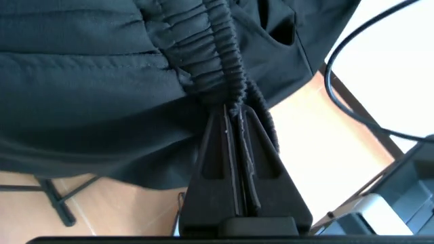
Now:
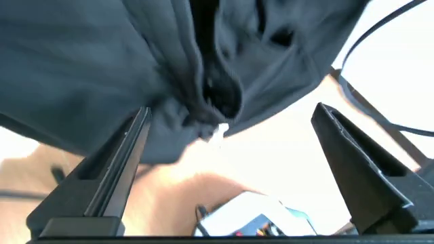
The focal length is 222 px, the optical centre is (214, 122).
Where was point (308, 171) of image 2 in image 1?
[288, 156]
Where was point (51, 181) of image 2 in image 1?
hidden
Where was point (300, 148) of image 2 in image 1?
[281, 133]
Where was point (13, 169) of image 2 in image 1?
out of view
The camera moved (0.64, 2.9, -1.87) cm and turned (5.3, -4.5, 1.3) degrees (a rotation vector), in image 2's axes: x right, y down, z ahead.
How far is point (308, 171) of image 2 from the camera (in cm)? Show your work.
Match in image 1: (288, 156)
Lens distortion: small
Without the rotation = (288, 156) rotated by (-5.3, 4.5, -1.3) degrees = (311, 177)
Shift in y = 177 - 171 = 6 px, too small to triangulate
Depth: about 129.8 cm
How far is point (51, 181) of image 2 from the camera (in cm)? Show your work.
Match in image 1: hidden, so can't triangulate
Depth: about 114.8 cm
